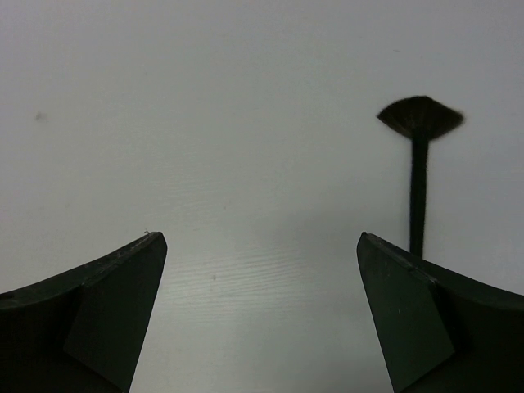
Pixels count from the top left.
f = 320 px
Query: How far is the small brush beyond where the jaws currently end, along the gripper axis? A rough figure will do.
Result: Roughly 0.19 m.
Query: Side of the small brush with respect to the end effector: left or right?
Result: Right.
